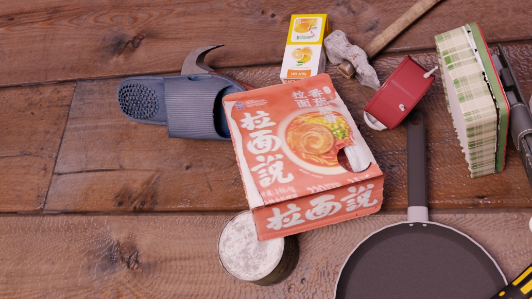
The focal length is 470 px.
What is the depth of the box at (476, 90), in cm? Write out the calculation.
Edges: (452, 29), (500, 171)
True size ≈ 17.7 cm
Size in the image = √((500 − 452)² + (171 − 29)²) = 150 px
Distance = focal length × true size / size in the image = 470 × 17.7 / 150 = 55.5 cm
